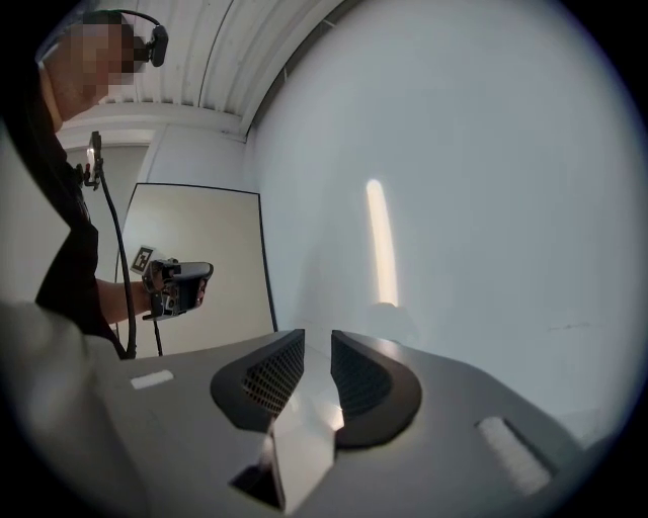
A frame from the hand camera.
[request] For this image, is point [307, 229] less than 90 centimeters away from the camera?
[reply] yes
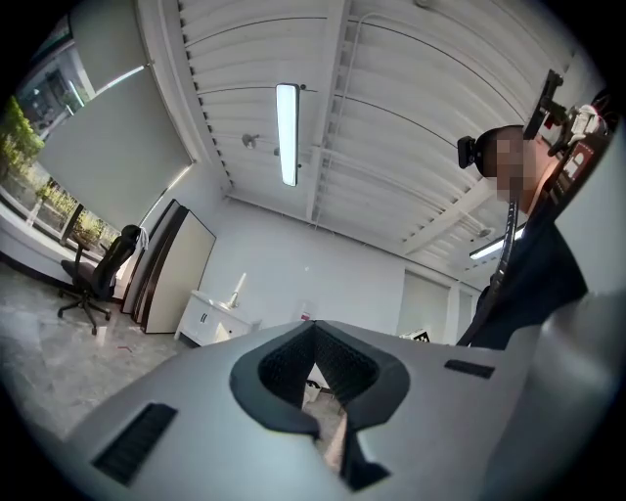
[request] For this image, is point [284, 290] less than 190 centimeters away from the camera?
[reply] no
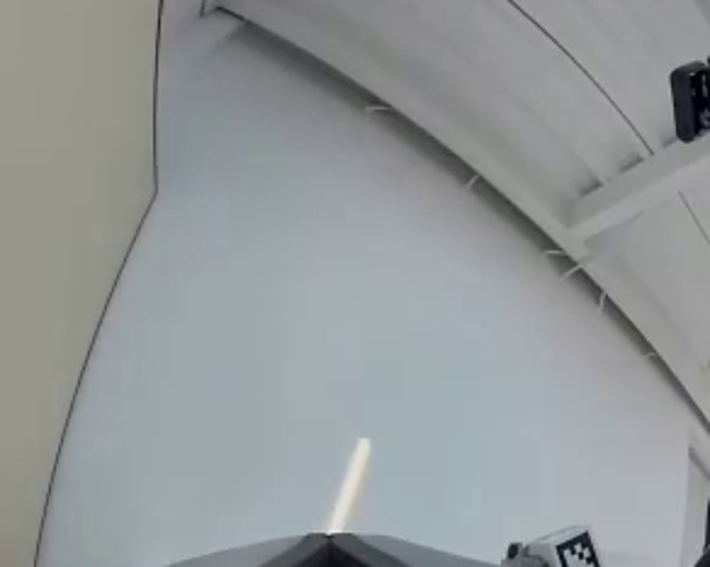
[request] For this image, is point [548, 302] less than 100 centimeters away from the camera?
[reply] no
